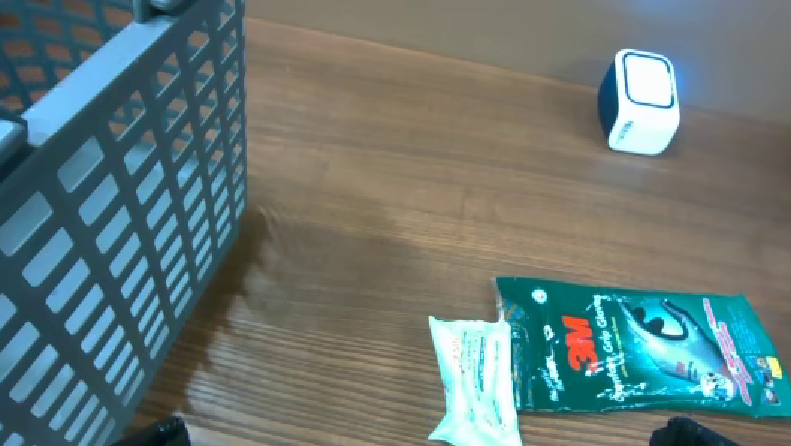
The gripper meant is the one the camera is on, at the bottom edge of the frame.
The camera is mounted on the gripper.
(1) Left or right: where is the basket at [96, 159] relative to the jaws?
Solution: left
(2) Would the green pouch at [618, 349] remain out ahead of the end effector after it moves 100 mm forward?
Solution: yes
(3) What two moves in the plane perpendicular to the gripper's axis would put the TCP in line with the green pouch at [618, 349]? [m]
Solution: right: 0.182 m / down: 0.200 m
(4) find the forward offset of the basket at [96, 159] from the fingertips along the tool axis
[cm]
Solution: 15.6 cm
